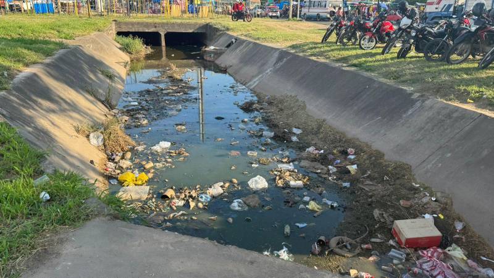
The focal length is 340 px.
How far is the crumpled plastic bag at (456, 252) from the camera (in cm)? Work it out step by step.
Edge pixels: (448, 246), (467, 259)
True size ≈ 24.0 cm
Apparent size = sqrt((467 - 448)^2 + (259 - 246)^2) = 23 px
Depth = focal length * true size / apparent size = 340 * 24.0 / 23 = 354.8 cm
